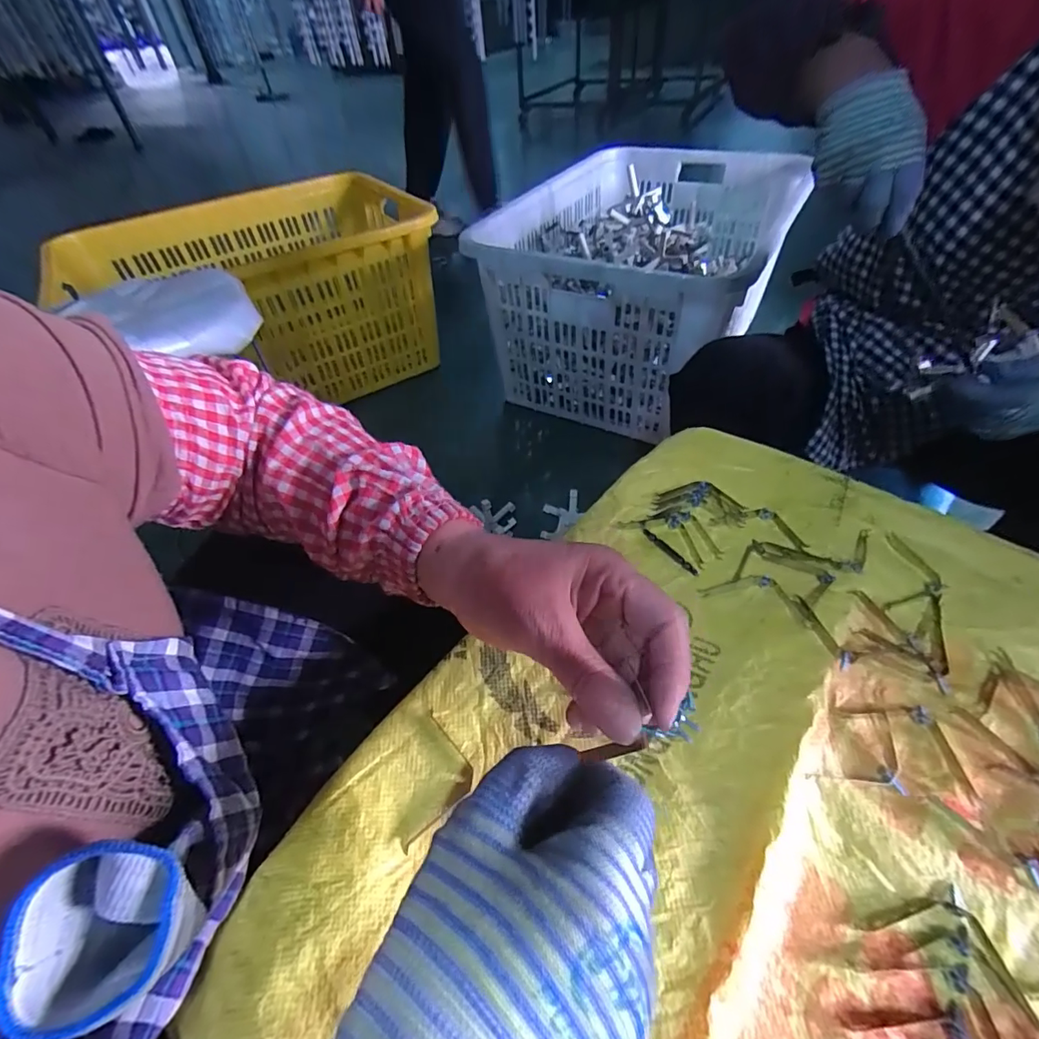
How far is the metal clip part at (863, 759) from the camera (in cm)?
30.5
